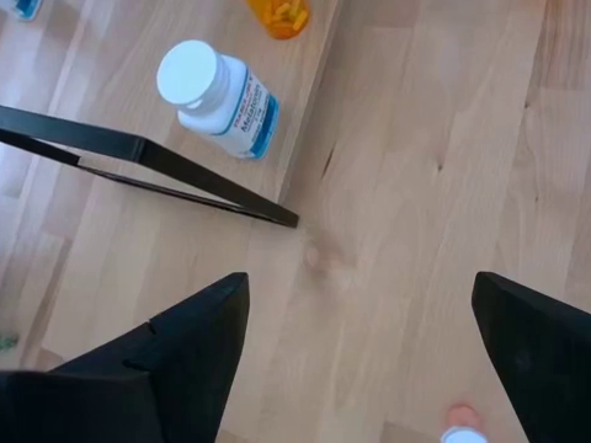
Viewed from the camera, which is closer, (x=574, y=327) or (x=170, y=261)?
(x=574, y=327)

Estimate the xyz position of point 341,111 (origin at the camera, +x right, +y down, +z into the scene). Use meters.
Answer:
(0.039, -0.092, 0.331)

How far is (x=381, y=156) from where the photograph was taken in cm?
31.3

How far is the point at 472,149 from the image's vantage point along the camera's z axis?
0.289 metres

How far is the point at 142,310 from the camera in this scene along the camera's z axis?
36.7 cm

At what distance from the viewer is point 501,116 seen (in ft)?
0.937

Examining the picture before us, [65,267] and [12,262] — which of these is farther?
[12,262]

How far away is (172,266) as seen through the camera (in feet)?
1.192

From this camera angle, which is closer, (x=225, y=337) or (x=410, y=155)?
(x=225, y=337)

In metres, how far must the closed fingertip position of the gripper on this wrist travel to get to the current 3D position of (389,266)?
0.195

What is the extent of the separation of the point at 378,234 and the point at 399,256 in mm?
23

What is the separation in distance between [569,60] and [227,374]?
0.321 meters

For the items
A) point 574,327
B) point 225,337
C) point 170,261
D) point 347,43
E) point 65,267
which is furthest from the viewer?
point 65,267

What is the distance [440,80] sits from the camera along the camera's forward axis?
307mm

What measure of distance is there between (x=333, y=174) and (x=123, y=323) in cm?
23.3

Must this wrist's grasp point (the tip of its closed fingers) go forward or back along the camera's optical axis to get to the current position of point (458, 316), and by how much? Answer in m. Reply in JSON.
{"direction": "forward", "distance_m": 0.164}

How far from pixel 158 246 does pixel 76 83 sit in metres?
0.218

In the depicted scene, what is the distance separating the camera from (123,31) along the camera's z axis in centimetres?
43.4

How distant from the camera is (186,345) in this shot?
0.237ft

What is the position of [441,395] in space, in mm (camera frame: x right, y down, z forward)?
(101, 121, 268)

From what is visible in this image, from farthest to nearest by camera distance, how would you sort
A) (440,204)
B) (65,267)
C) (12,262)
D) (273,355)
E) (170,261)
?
(12,262)
(65,267)
(170,261)
(273,355)
(440,204)

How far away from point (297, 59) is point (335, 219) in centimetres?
12.6

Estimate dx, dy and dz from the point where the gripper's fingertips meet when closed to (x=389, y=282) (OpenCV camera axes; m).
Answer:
(0.053, 0.025, 0.185)

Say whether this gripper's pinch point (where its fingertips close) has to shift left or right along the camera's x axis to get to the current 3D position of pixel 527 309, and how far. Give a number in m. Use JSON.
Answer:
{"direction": "right", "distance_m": 0.030}

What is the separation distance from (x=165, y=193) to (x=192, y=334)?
305 mm

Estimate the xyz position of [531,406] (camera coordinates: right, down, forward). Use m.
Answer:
(0.048, 0.038, 0.077)

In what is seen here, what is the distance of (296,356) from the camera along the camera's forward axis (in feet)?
1.015
